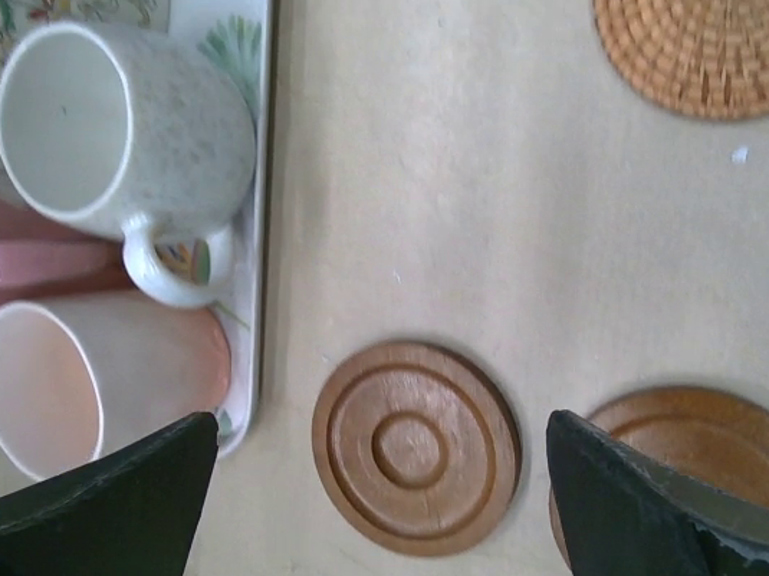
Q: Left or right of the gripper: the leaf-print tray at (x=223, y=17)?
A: left
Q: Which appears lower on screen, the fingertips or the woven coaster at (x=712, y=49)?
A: the fingertips
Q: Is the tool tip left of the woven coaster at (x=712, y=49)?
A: yep
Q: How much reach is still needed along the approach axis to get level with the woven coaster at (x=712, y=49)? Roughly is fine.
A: 13 cm
